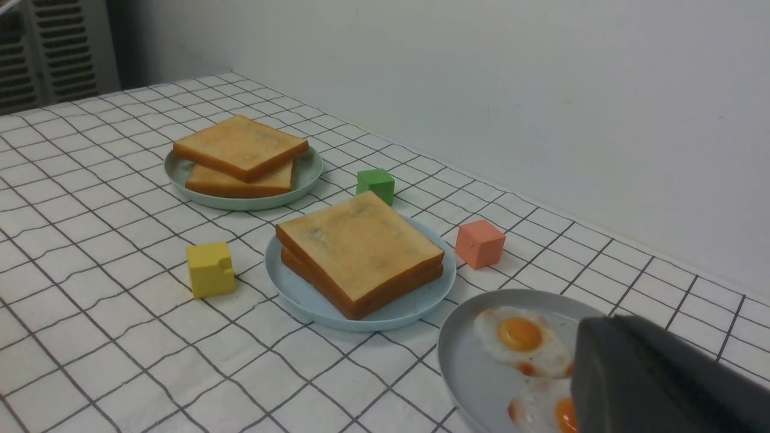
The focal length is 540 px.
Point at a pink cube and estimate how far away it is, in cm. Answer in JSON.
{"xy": [479, 244], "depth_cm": 55.2}
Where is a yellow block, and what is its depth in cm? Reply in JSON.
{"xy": [209, 260], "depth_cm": 48.2}
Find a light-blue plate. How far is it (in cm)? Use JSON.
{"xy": [412, 305], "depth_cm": 50.7}
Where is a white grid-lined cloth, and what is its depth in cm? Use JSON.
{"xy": [129, 358], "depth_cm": 42.5}
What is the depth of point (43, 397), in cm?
38.8
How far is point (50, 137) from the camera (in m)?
0.715
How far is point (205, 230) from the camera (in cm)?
57.9
